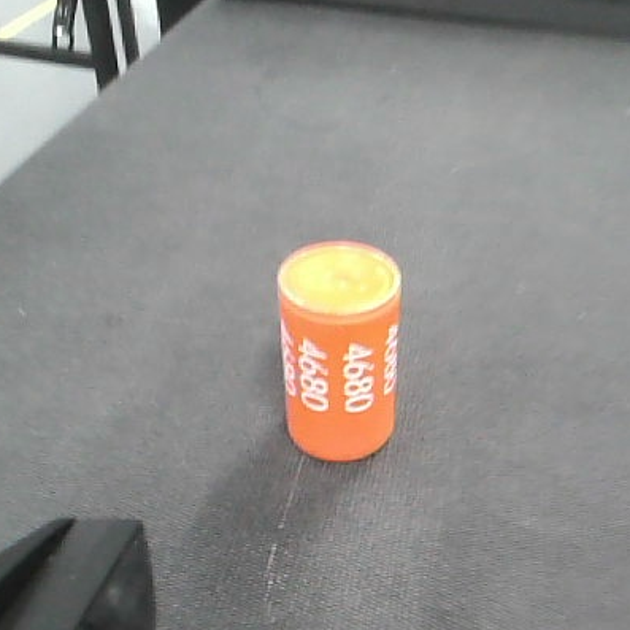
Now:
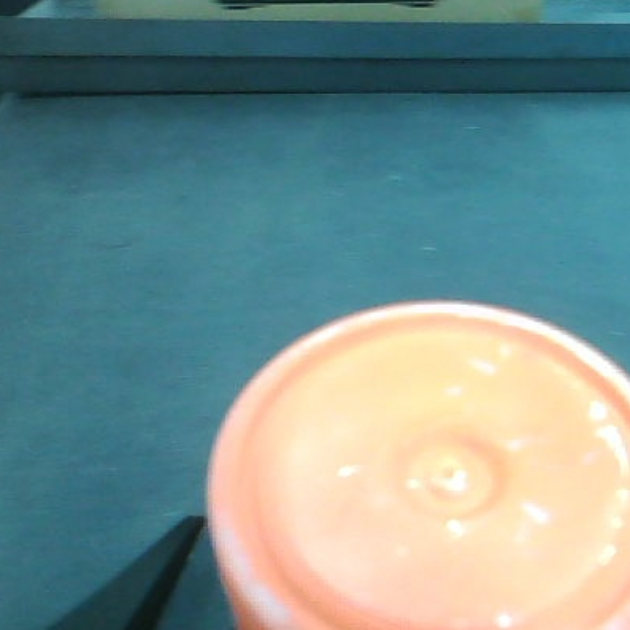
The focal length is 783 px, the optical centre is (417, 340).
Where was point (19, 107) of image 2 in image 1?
[223, 6]
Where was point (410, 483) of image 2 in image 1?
moved
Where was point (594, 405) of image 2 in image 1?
moved
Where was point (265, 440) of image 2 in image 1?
moved
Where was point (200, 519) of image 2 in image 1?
on the gripper
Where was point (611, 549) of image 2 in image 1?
moved
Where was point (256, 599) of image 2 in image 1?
moved
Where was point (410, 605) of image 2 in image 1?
moved
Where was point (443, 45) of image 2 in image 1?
out of view
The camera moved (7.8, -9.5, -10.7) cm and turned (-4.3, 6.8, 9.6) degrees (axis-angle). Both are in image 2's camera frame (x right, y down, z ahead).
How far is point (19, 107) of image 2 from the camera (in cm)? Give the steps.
Same point in image 1: (223, 6)
Lens distortion: small
Without the rotation = (223, 6) rotated by (4.3, -6.8, -9.6) degrees = (49, -33)
Shift in y = -33 − 107 = -140 px
Pixels from centre = -33 − 340 = -373 px
Depth = (focal length × move down − pixels from centre × move ahead) / shift = (783 × (-9.5) − (-373) × (-10.7)) / (-140) = (-7438.5 − 3991.1) / (-140) = -11429.6 / (-140) = 81.6 cm
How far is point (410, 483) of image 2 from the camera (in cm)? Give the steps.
Same point in image 1: it moved, so can't triangulate
Depth ≈ 8.9 cm
